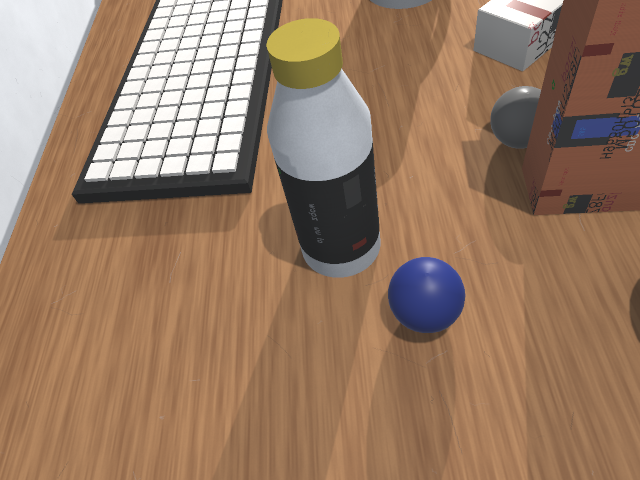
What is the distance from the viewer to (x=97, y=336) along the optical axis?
1.008 feet

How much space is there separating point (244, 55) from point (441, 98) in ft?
0.552

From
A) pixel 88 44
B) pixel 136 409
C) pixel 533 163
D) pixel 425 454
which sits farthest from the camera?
pixel 88 44

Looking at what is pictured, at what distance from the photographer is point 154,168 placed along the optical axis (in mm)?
363

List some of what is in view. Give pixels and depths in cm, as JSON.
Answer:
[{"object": "ball", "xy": [426, 295], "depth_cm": 25.1}]

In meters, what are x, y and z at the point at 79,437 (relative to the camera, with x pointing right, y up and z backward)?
(-0.127, -0.104, -0.272)

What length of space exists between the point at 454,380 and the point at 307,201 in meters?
0.118

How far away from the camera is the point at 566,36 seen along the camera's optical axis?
24.3cm

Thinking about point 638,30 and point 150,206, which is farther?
point 150,206

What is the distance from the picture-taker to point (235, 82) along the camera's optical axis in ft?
1.345

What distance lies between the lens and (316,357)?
27.9 cm

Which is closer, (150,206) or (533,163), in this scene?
(533,163)

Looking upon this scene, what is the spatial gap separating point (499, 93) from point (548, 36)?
0.061m

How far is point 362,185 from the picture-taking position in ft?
0.832

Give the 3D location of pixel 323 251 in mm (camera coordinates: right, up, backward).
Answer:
(2, -6, -288)

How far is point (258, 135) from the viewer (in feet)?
1.258

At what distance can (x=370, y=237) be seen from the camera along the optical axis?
0.953 feet

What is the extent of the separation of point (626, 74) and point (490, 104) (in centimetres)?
14.9
